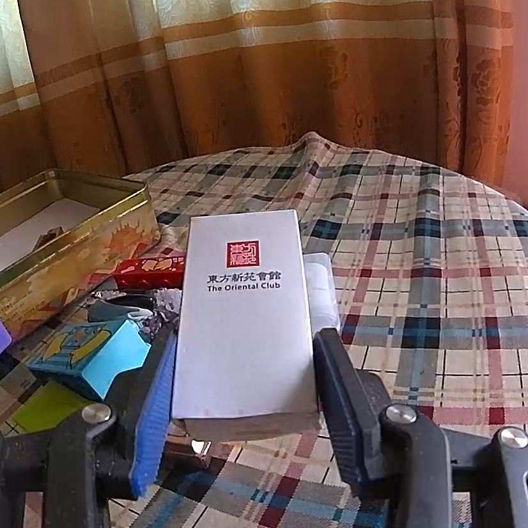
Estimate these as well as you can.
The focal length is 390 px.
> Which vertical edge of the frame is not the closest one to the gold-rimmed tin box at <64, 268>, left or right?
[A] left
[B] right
[B] right
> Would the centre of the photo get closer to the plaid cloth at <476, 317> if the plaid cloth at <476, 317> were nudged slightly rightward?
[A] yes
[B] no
[B] no
